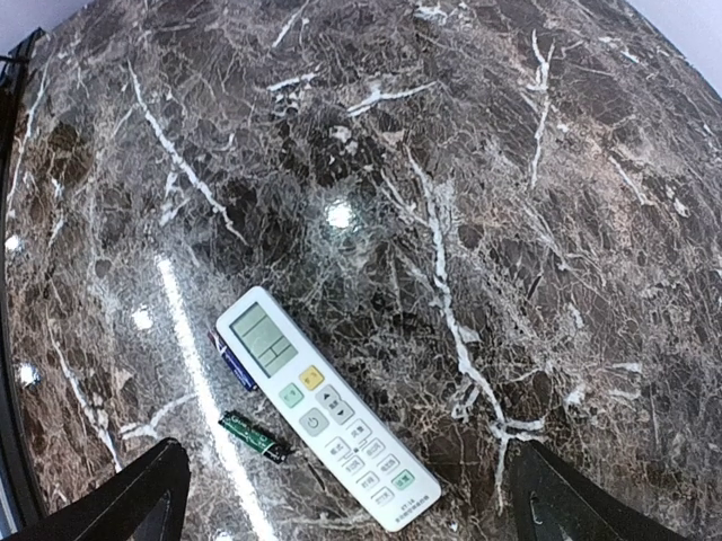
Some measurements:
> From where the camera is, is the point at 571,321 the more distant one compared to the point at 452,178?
No.
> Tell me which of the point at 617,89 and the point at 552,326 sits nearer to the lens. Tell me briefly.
The point at 552,326 sits closer.
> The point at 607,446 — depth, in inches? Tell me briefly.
6.9 in from the camera.
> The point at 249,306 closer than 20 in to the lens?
Yes.
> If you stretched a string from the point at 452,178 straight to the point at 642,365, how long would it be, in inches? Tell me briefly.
roughly 6.7 in
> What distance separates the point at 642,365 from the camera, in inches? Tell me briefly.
Roughly 7.3 in from the viewpoint.
